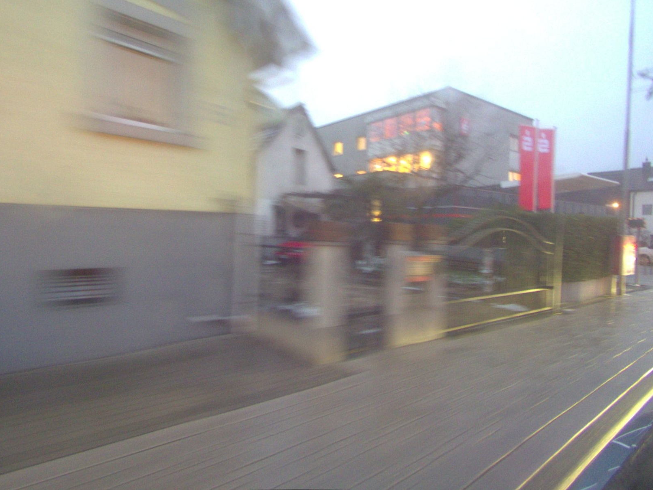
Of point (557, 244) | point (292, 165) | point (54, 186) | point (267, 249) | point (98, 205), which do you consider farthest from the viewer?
point (292, 165)

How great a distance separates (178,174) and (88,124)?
108 cm

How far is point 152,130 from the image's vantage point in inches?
176

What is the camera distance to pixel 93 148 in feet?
13.4

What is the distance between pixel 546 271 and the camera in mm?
8974

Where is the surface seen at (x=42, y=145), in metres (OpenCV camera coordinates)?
(-2.76, -0.93, 3.75)

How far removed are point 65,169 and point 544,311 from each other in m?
8.64

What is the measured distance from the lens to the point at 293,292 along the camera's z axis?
4880 millimetres

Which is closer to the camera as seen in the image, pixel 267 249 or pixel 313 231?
pixel 313 231

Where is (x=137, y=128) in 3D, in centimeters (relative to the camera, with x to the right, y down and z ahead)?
(-209, -125, 434)

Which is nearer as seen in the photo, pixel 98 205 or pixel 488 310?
pixel 98 205

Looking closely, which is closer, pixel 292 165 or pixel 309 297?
pixel 309 297

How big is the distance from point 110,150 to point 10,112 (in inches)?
36.2

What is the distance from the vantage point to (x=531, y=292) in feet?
29.8

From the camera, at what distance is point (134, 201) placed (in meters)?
4.43

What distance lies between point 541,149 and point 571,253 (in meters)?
13.3

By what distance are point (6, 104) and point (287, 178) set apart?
14.4 meters

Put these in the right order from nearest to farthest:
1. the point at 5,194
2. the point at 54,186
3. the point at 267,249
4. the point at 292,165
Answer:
the point at 5,194 < the point at 54,186 < the point at 267,249 < the point at 292,165

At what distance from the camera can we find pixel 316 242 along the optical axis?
452cm

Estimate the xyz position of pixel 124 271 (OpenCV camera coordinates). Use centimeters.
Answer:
(-221, 28, 429)

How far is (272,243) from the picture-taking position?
5342 mm

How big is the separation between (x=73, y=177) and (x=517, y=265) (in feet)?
28.5

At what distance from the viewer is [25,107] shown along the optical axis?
364 centimetres
